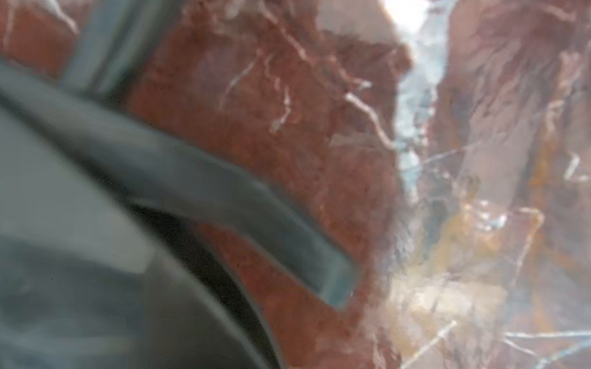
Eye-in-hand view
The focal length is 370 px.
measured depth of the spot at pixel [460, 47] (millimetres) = 82
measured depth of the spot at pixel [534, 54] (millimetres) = 83
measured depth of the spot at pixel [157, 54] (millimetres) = 78
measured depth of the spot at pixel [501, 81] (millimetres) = 84
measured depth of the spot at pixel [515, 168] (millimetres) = 90
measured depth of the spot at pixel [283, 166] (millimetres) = 87
